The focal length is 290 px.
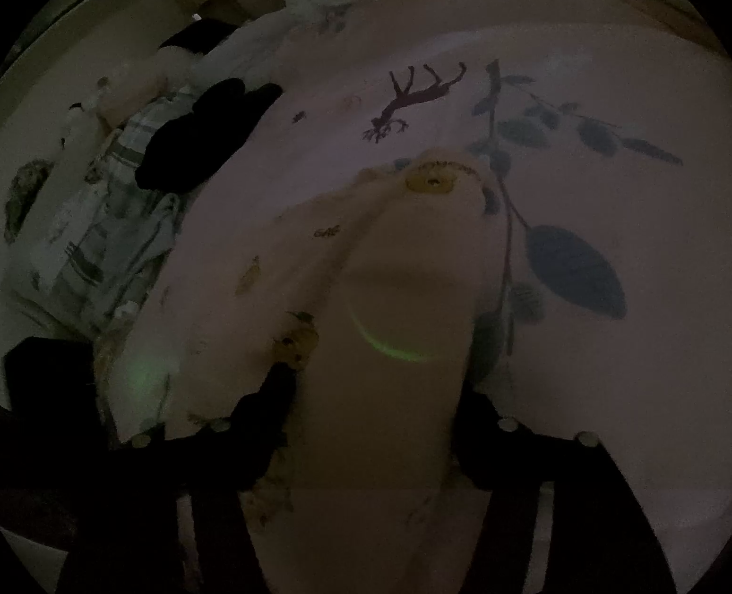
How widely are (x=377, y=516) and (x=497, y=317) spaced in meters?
0.089

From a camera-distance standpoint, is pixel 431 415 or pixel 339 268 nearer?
pixel 431 415

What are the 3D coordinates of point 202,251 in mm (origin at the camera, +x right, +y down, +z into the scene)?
(-183, -50, 286)

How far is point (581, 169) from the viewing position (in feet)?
0.366

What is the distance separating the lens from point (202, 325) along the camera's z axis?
16.1cm

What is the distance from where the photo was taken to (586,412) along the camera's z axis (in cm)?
7.5

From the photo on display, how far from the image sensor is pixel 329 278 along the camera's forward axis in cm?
12.8

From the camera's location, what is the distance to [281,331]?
127mm

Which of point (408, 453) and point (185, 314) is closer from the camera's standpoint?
point (408, 453)

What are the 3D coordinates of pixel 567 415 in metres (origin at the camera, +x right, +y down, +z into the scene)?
(0.072, 0.043, 0.079)

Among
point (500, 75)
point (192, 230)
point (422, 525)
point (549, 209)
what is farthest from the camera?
point (192, 230)

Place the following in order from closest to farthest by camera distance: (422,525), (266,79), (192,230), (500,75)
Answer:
(422,525)
(500,75)
(192,230)
(266,79)

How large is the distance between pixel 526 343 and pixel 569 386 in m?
0.025

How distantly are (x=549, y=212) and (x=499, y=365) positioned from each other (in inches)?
3.01

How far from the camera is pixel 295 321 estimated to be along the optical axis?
0.413ft

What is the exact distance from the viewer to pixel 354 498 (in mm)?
83

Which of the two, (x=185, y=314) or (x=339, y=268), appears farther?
(x=185, y=314)

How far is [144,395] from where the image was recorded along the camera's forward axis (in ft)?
0.797

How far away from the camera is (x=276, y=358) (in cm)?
12.1

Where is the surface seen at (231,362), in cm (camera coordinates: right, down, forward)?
(-6.8, 3.3, 13.4)

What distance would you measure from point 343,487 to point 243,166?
1.285 feet

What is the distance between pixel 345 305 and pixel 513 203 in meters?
0.097

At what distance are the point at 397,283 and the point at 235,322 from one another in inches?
3.63
